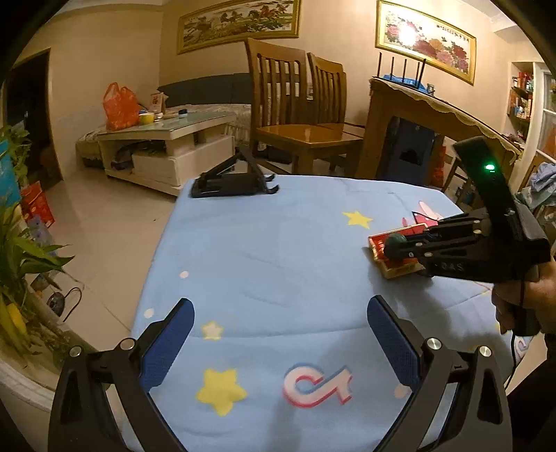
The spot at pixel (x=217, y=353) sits 158 mm from the camera.
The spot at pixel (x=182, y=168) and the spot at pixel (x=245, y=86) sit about 1679 mm from each other.
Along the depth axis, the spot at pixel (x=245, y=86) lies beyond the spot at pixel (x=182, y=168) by 903 mm.
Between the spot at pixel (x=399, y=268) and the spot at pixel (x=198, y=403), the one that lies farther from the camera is the spot at pixel (x=399, y=268).
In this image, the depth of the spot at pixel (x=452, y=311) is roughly 189 mm.
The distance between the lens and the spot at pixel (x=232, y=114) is 1334 mm.
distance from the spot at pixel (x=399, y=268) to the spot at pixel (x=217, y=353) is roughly 217 mm
